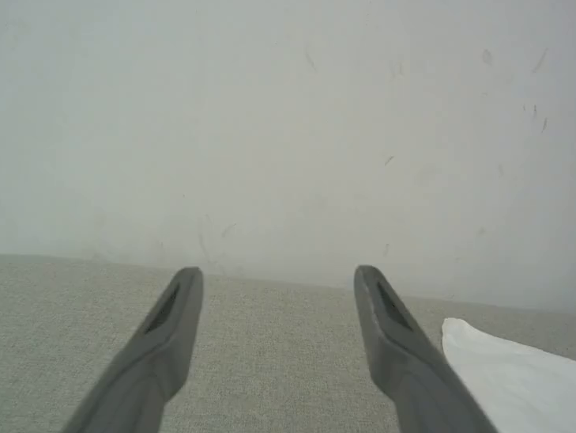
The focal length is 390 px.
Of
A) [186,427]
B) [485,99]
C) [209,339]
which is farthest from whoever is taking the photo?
[485,99]

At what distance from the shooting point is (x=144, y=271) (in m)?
0.438

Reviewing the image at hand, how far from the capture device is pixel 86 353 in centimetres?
30.5

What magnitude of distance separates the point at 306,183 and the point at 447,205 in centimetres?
20.1

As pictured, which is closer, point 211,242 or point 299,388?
point 299,388

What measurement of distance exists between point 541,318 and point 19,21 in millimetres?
729

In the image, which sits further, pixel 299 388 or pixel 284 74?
pixel 284 74

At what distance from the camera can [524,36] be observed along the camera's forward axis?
47.9 cm

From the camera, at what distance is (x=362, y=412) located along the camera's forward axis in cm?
27.6

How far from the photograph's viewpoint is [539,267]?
1.844 feet

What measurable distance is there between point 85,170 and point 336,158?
0.360m

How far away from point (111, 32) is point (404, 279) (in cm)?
52.3

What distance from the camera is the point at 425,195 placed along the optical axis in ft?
1.787

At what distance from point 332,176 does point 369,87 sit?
0.123m

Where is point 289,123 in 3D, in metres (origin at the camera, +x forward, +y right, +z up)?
(0.530, 0.002, 0.124)

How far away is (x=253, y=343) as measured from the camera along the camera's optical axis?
0.334 m

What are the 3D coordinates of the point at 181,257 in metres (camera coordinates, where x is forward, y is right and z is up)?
(0.602, -0.165, -0.064)

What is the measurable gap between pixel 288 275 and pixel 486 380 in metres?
0.334

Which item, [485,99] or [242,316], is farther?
[485,99]

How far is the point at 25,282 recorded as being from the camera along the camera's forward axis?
15.63 inches

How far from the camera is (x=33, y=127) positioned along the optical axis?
0.550 meters

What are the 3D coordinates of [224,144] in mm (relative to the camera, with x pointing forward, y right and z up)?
(544, -87, 98)

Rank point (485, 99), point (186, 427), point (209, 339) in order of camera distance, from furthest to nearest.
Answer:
point (485, 99)
point (209, 339)
point (186, 427)
